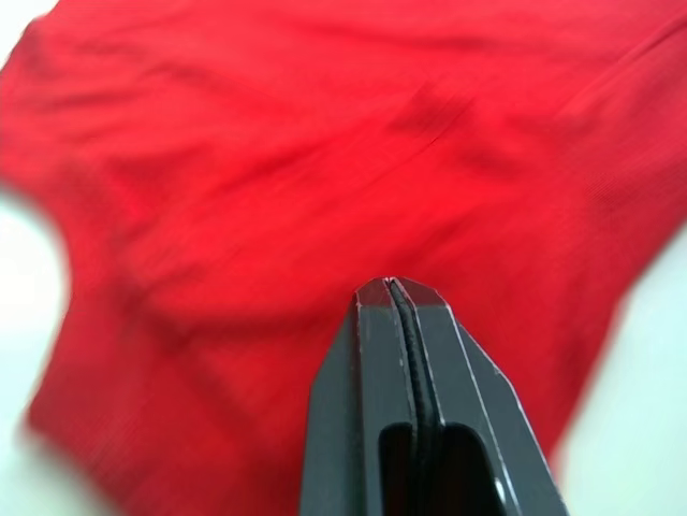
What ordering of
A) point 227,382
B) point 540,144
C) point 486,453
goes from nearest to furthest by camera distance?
point 486,453
point 227,382
point 540,144

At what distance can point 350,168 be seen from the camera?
0.144 metres

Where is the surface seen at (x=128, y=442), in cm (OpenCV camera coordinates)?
(-4.9, 4.2, 9.6)

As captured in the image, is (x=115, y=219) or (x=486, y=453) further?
(x=115, y=219)

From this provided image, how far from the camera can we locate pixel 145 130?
0.171 m

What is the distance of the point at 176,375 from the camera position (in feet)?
0.341

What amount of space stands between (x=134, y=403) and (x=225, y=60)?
15.3cm

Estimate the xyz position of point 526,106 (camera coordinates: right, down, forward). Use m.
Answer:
(0.065, -0.053, 0.151)

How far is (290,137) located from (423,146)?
4.9 centimetres

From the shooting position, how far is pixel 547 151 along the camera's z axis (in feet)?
0.453

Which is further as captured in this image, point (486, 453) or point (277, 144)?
point (277, 144)

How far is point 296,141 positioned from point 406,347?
0.354 ft

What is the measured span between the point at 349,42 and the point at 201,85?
0.068 m

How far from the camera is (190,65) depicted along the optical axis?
0.193 metres

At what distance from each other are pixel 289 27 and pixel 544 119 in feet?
0.414

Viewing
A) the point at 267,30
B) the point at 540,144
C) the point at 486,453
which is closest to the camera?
the point at 486,453

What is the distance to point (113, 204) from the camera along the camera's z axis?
0.146 metres

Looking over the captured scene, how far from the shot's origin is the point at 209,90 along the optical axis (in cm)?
18.2

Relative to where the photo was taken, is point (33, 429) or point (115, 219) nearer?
point (33, 429)

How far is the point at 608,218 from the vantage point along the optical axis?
121 millimetres

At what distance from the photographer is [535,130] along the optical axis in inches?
5.67

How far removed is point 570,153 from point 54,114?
20.4 cm

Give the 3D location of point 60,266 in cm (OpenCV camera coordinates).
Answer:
(-9.1, 0.3, 13.6)
